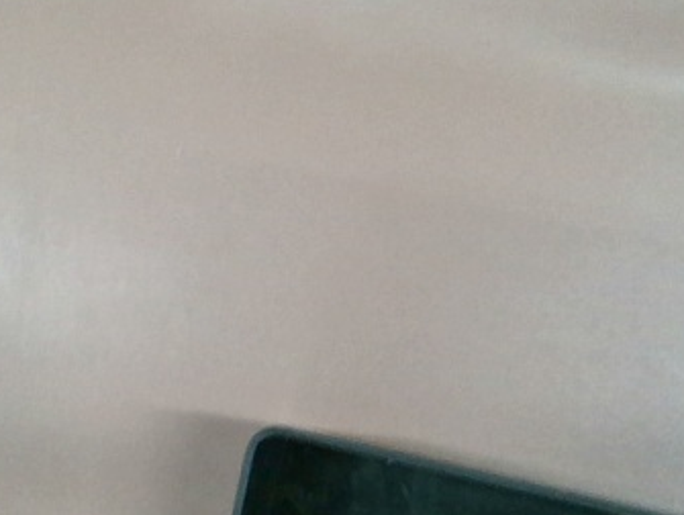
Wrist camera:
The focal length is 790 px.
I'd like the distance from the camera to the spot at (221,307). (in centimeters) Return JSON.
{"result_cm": 46.9}
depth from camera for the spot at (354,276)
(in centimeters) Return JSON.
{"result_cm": 47.0}
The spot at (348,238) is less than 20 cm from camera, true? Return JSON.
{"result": false}
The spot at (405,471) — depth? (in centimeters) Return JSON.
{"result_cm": 45.5}
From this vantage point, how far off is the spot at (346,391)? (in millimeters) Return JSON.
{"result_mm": 463}
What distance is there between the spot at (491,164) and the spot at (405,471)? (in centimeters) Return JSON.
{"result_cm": 18.4}
